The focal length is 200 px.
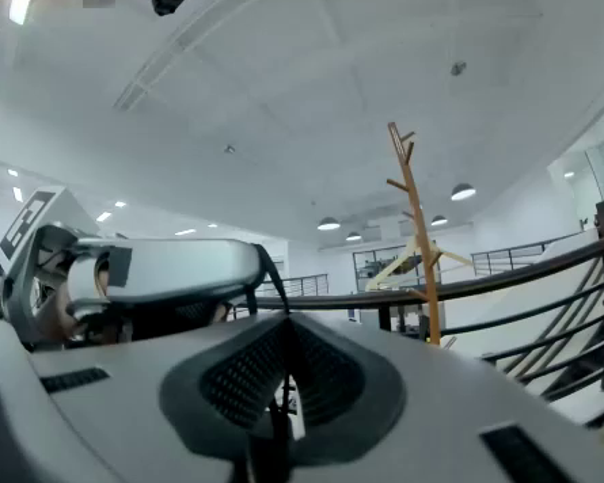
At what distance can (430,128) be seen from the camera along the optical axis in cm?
312.5

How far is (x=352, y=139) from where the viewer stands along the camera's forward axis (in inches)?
137.18

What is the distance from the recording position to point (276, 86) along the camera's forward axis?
7.318 feet

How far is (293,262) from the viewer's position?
633.1cm

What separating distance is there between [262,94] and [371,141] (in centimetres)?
227.4

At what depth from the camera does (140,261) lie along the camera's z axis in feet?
0.26

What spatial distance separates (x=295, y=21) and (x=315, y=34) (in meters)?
0.29

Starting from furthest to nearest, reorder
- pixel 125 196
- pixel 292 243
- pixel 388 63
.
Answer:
pixel 292 243 → pixel 125 196 → pixel 388 63

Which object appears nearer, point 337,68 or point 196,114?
point 337,68

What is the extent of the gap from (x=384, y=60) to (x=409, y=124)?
1490 mm

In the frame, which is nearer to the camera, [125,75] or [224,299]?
[224,299]

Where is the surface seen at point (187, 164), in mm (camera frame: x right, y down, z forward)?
(-2037, -1321, 3178)

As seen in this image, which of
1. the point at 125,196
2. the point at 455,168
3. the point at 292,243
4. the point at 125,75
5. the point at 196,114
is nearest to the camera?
the point at 125,75

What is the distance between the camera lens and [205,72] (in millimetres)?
1796

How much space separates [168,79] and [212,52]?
66.1cm

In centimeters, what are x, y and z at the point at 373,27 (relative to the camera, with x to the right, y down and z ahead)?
(83.8, -228.9, 146.9)

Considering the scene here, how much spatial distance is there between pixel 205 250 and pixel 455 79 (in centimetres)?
380.7

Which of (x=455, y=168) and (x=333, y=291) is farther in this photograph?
(x=333, y=291)

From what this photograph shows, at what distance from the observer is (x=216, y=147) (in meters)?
3.26

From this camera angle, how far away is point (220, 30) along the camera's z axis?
1329 millimetres

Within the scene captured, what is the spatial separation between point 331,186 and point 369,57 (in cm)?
322.9

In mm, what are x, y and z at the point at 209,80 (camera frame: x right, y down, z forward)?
(-1148, -1964, 1928)

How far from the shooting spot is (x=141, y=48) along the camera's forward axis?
116.0cm
